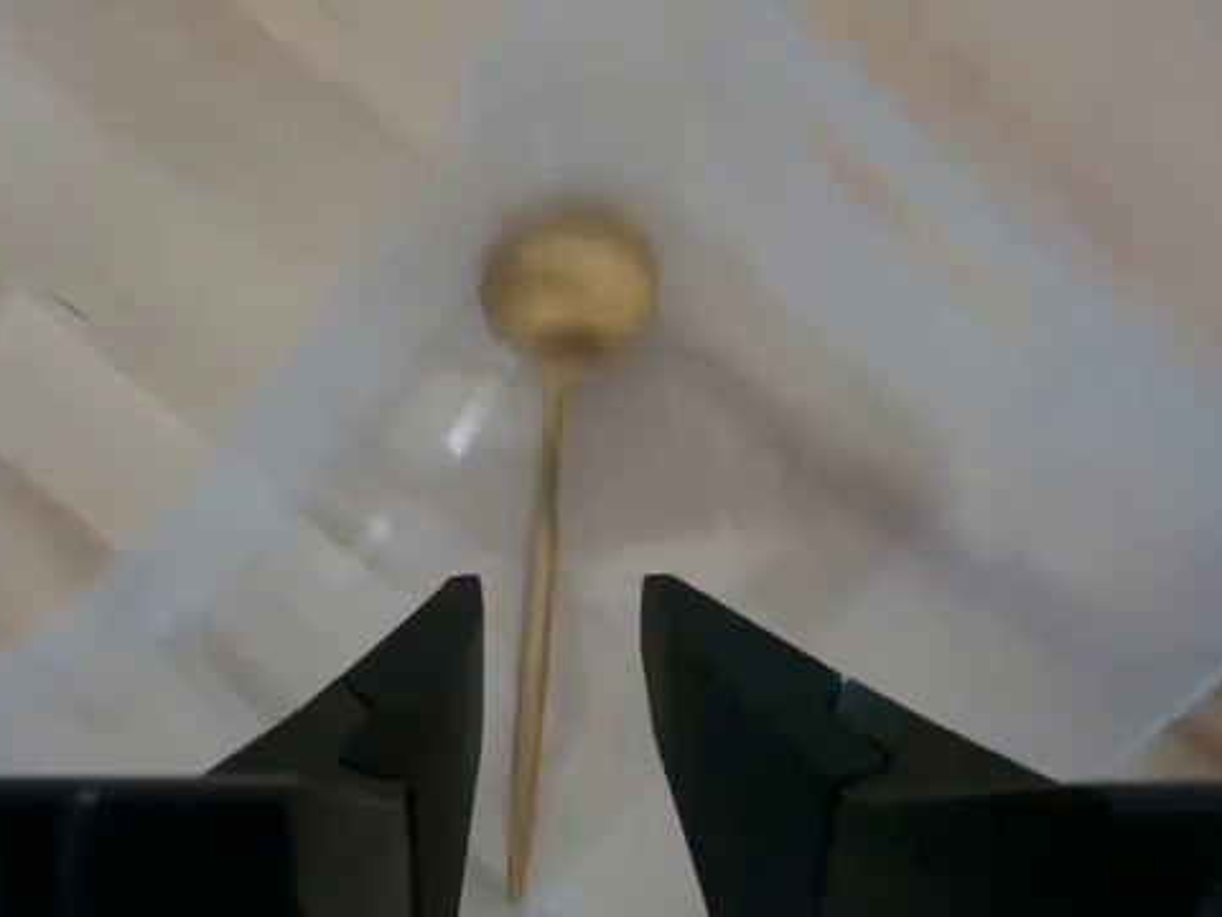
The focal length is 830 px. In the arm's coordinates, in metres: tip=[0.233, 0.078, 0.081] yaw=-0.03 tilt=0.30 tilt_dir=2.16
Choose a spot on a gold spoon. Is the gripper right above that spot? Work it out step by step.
Gold spoon: pixel (551, 485)
Spot straight below the gripper: (611, 496)
Gap right in the picture ≈ -0.015 m
Gap up in the picture ≈ 0.002 m
Picture right, in the arm's axes = (cos(yaw), sin(yaw)) = (cos(-0.03), sin(-0.03)) = (1.000, -0.030)
Picture up, in the arm's axes = (-sin(yaw), cos(yaw)) = (0.030, 1.000)
Move = gap right × picture right + gap up × picture up = -0.015 × (1.000, -0.030) + 0.002 × (0.030, 1.000) = (-0.015, 0.002) m
New position = tip + move = (0.233, 0.078) + (-0.015, 0.002) = (0.218, 0.080) m
Length of the move = √((-0.015)² + 0.002²) = 0.015 m
Lined up (within 0.02 m)? 0.015 < 0.02, so yes
